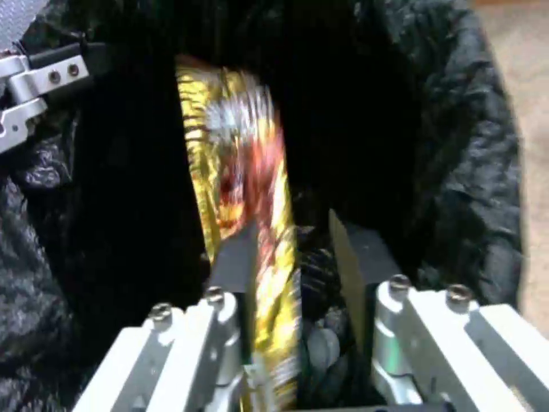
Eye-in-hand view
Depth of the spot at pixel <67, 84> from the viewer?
Approximately 17.5 cm

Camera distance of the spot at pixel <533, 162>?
Approximately 52.9 cm

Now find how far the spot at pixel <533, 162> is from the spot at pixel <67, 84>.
Approximately 71.4 cm

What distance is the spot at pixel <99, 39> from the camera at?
Approximately 19.3 cm

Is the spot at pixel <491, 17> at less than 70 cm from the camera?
No

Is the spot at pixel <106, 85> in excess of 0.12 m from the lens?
Yes

